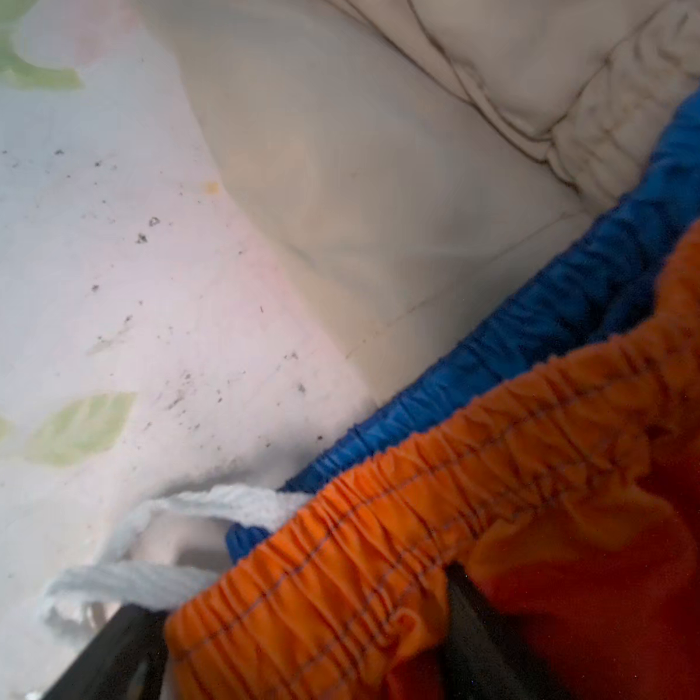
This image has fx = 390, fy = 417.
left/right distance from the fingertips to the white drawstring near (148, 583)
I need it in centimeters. 3.1 to the left
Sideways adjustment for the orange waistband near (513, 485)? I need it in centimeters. 4.7 to the right
